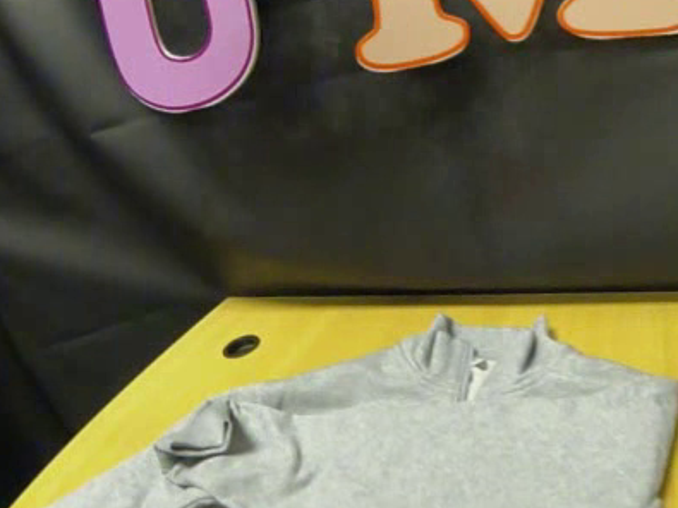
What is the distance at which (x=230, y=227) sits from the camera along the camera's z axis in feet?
2.61

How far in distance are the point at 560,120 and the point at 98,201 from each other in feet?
2.30

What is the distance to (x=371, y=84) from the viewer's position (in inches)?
24.13

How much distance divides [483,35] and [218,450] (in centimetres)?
54.5

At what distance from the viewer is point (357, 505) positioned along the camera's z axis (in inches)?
16.69

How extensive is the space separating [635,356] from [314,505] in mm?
366

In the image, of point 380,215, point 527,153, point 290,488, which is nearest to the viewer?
point 290,488

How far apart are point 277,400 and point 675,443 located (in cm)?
40.9

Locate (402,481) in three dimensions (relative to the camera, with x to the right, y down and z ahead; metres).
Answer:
(0.043, 0.218, 0.438)

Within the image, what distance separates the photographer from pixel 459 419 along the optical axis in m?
0.49

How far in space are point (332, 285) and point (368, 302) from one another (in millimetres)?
59

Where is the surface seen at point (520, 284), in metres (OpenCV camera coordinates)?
(0.223, 0.042, 0.654)

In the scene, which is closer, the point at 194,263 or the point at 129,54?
the point at 129,54

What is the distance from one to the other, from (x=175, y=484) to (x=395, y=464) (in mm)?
223

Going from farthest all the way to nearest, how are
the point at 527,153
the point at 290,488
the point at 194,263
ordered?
the point at 194,263 → the point at 527,153 → the point at 290,488

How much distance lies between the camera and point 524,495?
0.37 meters

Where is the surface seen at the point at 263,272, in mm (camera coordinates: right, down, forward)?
(-114, 28, 818)

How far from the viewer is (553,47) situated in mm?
512

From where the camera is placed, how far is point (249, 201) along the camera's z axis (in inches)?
30.01

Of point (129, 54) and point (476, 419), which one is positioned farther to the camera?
point (129, 54)

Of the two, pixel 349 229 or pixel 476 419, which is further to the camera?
pixel 349 229

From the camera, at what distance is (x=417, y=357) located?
0.59 meters

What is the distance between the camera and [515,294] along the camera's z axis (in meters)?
0.69
